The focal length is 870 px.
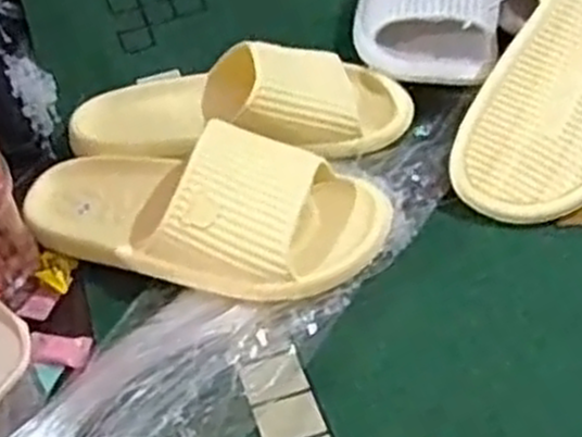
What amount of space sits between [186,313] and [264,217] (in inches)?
3.21

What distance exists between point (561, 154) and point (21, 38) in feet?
1.501

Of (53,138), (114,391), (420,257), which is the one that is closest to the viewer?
(114,391)

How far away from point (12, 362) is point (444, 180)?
330mm

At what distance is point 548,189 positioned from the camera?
0.618m

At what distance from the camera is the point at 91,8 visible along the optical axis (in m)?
0.804

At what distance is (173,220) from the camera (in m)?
0.552

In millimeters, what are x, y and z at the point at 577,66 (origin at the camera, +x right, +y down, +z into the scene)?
(199, -106, 631)

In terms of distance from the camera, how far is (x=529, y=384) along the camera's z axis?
558 millimetres

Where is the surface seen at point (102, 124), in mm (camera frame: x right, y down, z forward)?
(-146, -73, 664)

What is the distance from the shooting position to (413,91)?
71.4cm

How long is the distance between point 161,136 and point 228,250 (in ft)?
0.456

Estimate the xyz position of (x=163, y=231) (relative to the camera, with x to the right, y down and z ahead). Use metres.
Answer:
(-0.082, 0.008, 0.555)

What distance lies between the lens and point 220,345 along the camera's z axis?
549 millimetres

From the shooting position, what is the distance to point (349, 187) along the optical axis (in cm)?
60.1

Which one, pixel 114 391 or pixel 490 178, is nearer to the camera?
pixel 114 391

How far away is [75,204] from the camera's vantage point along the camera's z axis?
63.2 centimetres

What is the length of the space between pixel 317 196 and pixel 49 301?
198 millimetres

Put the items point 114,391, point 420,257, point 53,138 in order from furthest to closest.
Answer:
point 53,138
point 420,257
point 114,391

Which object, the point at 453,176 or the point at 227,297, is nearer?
the point at 227,297

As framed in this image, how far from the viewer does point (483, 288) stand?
600 millimetres

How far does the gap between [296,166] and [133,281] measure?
14.1cm

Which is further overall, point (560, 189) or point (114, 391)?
point (560, 189)
